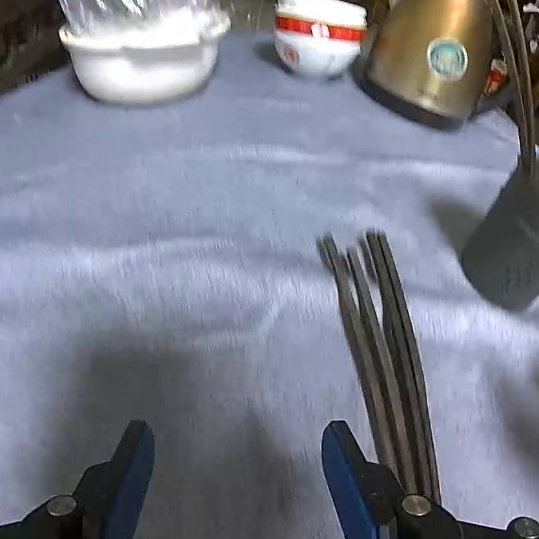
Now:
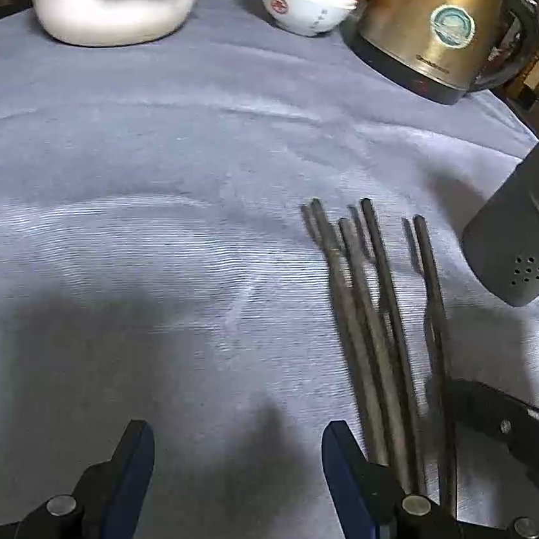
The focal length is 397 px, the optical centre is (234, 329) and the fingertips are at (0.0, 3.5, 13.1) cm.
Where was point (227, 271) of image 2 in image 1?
[258, 298]
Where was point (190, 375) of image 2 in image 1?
[228, 384]
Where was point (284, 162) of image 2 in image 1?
[300, 202]
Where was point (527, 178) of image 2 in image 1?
[509, 198]
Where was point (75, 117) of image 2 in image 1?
[120, 173]
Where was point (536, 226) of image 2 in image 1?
[521, 238]
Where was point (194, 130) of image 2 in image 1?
[222, 179]
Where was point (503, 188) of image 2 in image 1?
[493, 208]
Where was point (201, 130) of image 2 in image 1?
[228, 179]
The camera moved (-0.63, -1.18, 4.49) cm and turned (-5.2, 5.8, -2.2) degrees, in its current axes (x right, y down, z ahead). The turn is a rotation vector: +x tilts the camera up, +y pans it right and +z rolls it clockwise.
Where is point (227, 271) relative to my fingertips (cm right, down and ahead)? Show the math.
Same point in image 1: (258, 298)
Lens distortion: small
Without the rotation = (258, 298) rotated by (5.2, -5.8, 2.2) degrees = (220, 262)
Shift in y = 262 − 271 = -9 px, too small to triangulate
Estimated depth ≈ 18.9 cm
Right of the camera = (x − centre x) × depth / focal length = (227 − 234) × 18.9 / 397 = -0.3 cm
Down from the camera = (y − centre y) × depth / focal length = (271 − 329) × 18.9 / 397 = -2.8 cm
From the fingertips = (right, down, depth) − fingertips = (-0.3, -2.8, 18.9) − (0.0, 3.5, 13.1) = (-0.3, -6.3, 5.8) cm
Would the fingertips close on that exact spot? no
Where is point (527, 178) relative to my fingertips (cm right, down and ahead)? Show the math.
Same point in image 1: (509, 198)
Lens distortion: too large to triangulate
Estimated depth ≈ 17.8 cm
Right of the camera ≈ 17.6 cm
Down from the camera ≈ -9.1 cm
From the fingertips = (right, down, depth) − fingertips = (17.6, -9.1, 17.8) − (0.0, 3.5, 13.1) = (17.6, -12.6, 4.7) cm
Would the fingertips close on that exact spot? no
